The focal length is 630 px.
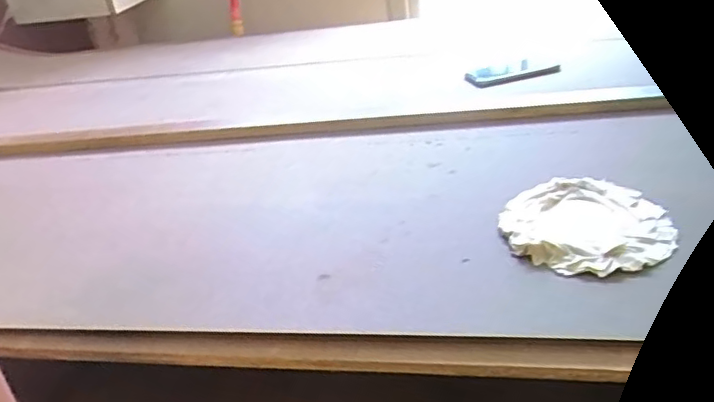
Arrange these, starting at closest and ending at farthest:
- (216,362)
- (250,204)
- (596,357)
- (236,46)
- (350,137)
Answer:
(596,357) < (216,362) < (250,204) < (350,137) < (236,46)

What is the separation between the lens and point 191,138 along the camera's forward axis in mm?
1110

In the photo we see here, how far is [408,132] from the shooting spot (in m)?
0.995

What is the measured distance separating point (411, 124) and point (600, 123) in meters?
0.286

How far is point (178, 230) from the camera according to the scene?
2.764 feet

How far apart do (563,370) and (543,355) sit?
0.79 inches

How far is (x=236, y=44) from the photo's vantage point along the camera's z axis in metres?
1.636

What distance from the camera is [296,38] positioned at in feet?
5.155

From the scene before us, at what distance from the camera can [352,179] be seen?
2.878ft

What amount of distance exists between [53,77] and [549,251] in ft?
5.129

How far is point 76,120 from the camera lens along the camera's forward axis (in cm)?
167.2

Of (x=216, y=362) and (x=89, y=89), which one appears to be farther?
(x=89, y=89)

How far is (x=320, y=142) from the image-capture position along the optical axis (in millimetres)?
998

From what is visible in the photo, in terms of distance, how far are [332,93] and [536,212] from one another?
2.522 ft

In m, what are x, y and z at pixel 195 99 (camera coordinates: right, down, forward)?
(-0.399, -0.251, 1.549)

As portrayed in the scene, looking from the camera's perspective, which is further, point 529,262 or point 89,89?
point 89,89

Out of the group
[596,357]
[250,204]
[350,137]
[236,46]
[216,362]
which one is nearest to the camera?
[596,357]

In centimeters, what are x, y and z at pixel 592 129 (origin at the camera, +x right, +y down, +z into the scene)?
(34.8, -10.6, 92.6)

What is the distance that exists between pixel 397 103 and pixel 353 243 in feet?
2.132

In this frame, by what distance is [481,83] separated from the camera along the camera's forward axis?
1.151 meters

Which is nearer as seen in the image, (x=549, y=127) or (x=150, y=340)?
(x=150, y=340)

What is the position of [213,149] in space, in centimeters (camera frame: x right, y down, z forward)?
(-24.4, -8.8, 106.6)

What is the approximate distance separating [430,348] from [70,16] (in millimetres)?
2085
